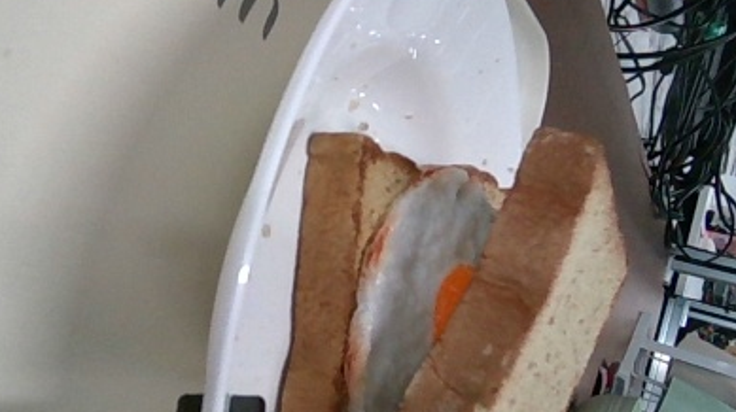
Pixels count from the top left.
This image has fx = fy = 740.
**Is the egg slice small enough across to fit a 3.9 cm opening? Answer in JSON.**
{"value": true}

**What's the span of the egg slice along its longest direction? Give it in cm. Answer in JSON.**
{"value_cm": 6.8}

